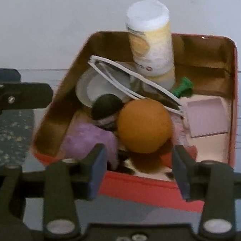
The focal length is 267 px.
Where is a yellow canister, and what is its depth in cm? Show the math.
Pixel: (150, 39)
Opposite edges: (130, 47), (172, 42)
Size in pixels = sqrt((172 - 130)^2 + (47 - 42)^2) = 42 px
Physical size: about 4.4 cm
Depth = focal length * physical size / size in pixels = 267 * 4.4 / 42 = 28.0 cm
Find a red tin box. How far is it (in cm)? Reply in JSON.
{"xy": [234, 73], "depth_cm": 26.8}
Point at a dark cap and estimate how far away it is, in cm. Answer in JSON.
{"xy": [107, 111], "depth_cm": 27.0}
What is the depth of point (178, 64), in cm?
34.4
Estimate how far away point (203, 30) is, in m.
0.41
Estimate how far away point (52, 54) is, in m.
0.43
